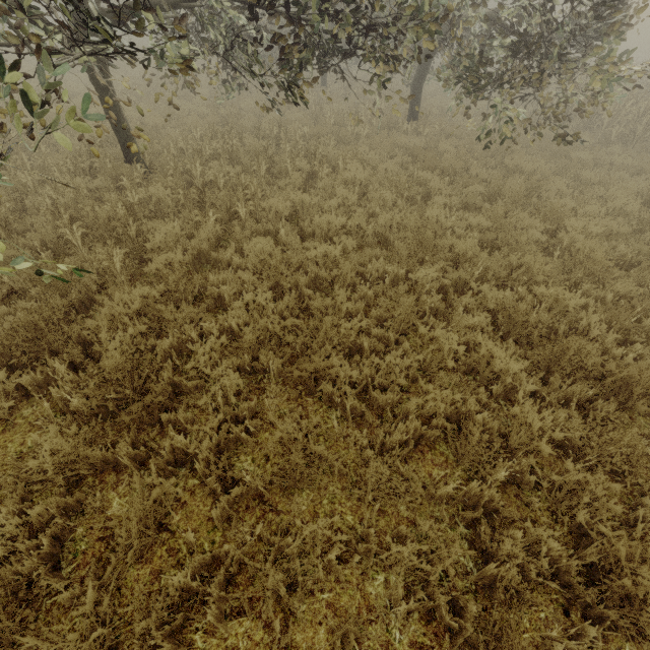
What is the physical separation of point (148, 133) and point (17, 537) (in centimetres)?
1125

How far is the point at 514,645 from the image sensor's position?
76.6 inches

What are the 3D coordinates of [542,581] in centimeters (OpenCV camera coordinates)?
(175, 206, 261)

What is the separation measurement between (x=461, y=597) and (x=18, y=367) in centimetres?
500

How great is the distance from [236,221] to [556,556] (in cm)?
637

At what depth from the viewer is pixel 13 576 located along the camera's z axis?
7.55 ft

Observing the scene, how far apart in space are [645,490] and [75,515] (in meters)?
5.26

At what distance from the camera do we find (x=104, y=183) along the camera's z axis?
6.80 metres

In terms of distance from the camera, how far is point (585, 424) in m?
3.62

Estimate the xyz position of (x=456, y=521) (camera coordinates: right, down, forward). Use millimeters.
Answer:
(1191, 1780, 2943)

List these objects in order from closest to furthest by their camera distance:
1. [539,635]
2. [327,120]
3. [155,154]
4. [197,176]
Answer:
[539,635] → [197,176] → [155,154] → [327,120]

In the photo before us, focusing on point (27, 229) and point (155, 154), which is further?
point (155, 154)

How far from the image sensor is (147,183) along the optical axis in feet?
23.7

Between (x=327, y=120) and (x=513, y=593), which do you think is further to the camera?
(x=327, y=120)

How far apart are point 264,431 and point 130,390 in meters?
1.43

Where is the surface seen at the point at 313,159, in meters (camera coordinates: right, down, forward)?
(-0.30, -4.23, 8.33)

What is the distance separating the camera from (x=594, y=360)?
3.74 m

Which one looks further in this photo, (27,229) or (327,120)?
(327,120)

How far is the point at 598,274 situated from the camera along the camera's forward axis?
559 centimetres

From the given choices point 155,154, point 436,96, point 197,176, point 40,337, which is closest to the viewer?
point 40,337

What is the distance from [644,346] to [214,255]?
638 centimetres

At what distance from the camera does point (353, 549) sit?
107 inches

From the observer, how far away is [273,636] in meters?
2.34
